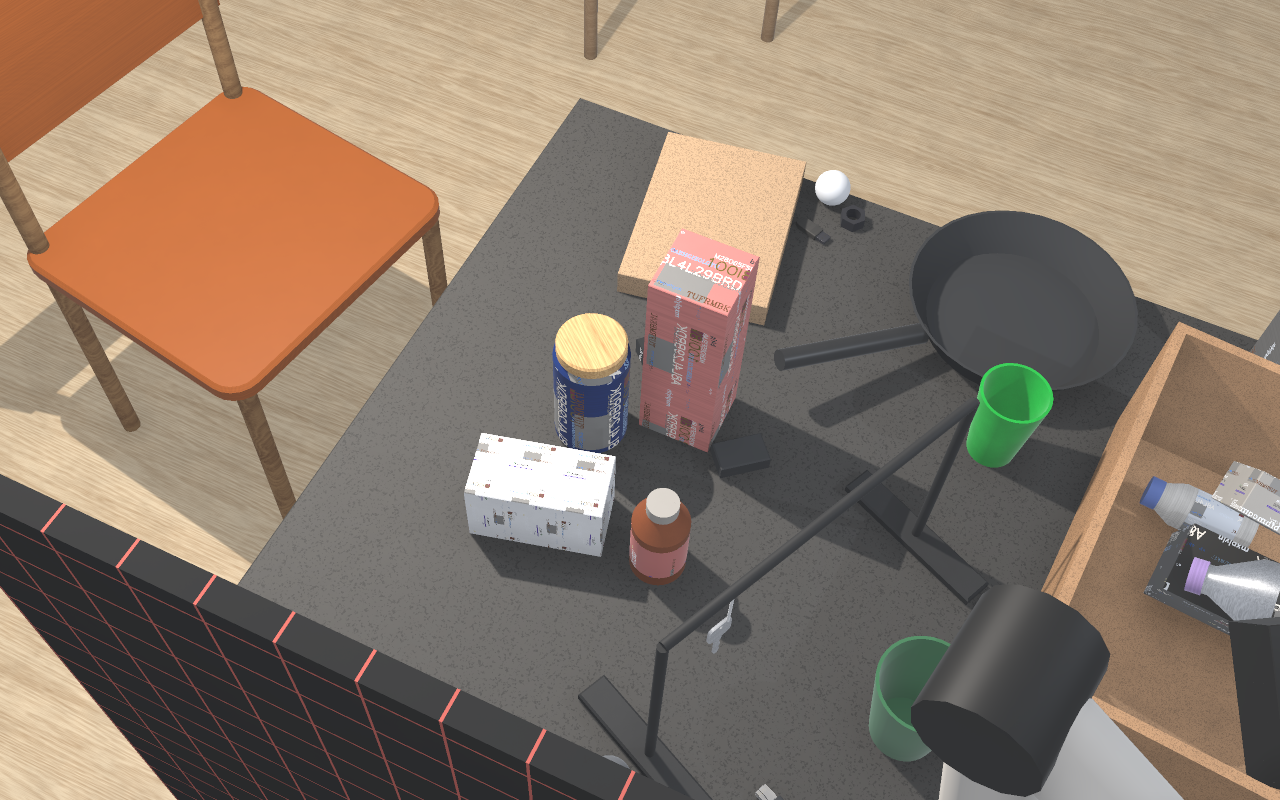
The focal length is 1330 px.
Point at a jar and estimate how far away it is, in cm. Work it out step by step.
Position in the image: (591, 382)
Endpoints: (553, 383), (628, 383)
Apparent size = 628 − 553 = 75 px
Physical size ≈ 7.0 cm
Depth = focal length × physical size ÷ apparent size = 1330 × 7.0 ÷ 75 = 124.1 cm
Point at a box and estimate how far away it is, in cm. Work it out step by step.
Position in the image: (540, 494)
Endpoints: (467, 481), (611, 507)
Apparent size = √((611 − 467)² + (507 − 481)²) = 146 px
Physical size ≈ 13.4 cm
Depth = focal length × physical size ÷ apparent size = 1330 × 13.4 ÷ 146 = 122.1 cm
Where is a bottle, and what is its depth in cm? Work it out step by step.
Position in the image: (659, 537)
Endpoints: (630, 534), (688, 538)
Apparent size = √((688 − 630)² + (538 − 534)²) = 58 px
Physical size ≈ 5.2 cm
Depth = focal length × physical size ÷ apparent size = 1330 × 5.2 ÷ 58 = 119.2 cm
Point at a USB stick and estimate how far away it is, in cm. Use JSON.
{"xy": [812, 230], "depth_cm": 148.6}
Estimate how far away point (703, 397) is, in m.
1.255
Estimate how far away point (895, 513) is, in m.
1.284
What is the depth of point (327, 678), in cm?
73.0
